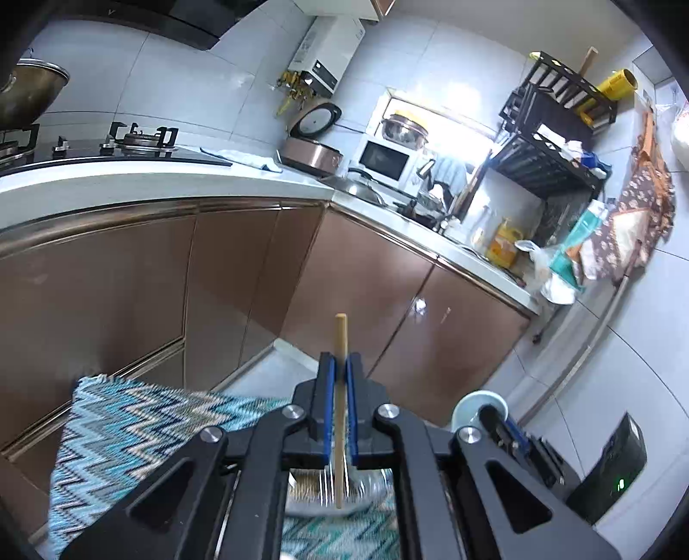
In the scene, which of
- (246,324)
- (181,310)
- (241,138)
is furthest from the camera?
(241,138)

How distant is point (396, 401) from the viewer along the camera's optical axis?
3.628 ft

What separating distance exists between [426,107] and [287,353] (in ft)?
5.160

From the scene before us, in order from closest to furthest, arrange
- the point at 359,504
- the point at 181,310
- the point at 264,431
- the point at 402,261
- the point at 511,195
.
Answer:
1. the point at 264,431
2. the point at 359,504
3. the point at 181,310
4. the point at 402,261
5. the point at 511,195

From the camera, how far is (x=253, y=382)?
101.2 cm

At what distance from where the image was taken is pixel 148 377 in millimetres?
458

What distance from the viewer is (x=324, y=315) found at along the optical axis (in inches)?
43.22

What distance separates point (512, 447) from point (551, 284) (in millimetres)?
669

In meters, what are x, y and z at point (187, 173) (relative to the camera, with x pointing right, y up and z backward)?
(-0.247, 0.187, -0.343)

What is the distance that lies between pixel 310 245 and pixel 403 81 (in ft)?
3.864

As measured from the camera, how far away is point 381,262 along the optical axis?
952 millimetres

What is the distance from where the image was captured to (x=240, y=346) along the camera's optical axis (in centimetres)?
87.9

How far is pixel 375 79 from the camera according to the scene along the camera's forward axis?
1206mm

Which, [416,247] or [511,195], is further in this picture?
[511,195]

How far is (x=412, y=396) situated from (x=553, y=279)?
0.756 m

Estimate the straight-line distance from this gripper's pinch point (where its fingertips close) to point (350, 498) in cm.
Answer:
27.3

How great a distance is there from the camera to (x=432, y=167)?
1037 millimetres

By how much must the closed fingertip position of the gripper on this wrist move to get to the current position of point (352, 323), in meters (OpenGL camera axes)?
(0.045, -0.100, -0.935)

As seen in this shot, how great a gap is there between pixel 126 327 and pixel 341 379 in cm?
46.4

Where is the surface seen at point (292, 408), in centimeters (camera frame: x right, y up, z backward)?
(-1.7, -4.0, -8.3)

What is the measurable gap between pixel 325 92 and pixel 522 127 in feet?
3.401

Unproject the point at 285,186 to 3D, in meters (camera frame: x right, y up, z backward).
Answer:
(-0.143, 0.266, -0.636)

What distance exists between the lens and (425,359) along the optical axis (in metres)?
1.002

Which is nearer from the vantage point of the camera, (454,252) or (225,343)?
(225,343)

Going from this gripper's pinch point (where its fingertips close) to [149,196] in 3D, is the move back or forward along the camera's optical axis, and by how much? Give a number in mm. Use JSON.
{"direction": "forward", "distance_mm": 166}

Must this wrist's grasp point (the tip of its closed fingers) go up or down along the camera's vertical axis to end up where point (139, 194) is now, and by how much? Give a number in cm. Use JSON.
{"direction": "up", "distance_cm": 17.1}

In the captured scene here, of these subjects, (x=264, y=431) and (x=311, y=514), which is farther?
(x=311, y=514)
